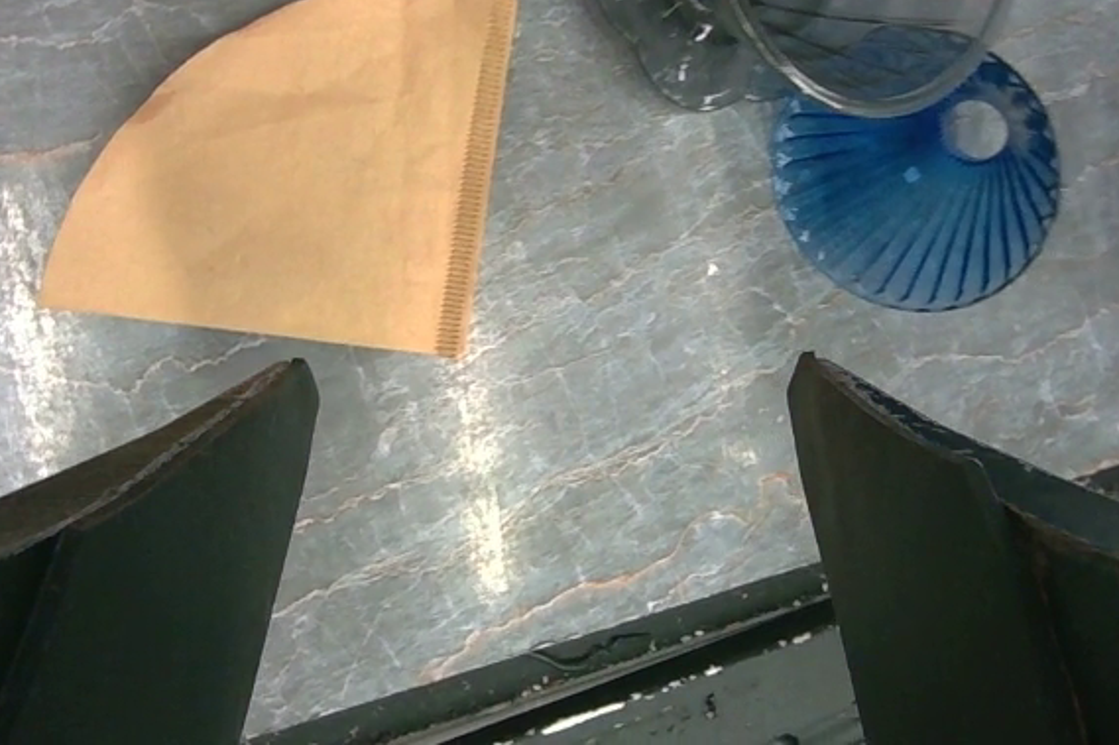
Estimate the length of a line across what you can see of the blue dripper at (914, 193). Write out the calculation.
Physical size ~ 9.1 cm
Endpoints: (783, 219), (1059, 165)
Apparent size = sqrt((1059 - 783)**2 + (219 - 165)**2) = 281 px
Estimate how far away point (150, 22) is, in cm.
22.7
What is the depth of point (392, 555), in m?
0.27
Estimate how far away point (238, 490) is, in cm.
11.2
